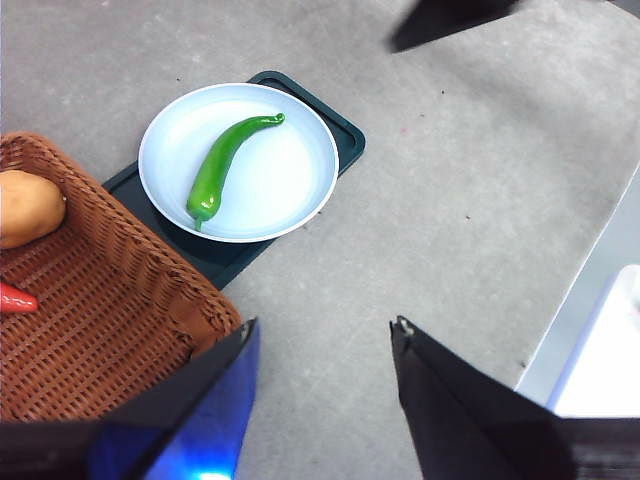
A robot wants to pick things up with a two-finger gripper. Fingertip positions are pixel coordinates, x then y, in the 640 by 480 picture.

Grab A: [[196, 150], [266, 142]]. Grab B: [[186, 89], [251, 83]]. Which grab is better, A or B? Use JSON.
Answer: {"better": "A", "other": "misses"}

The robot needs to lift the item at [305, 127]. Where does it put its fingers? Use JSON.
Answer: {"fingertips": [[190, 166], [244, 165]]}

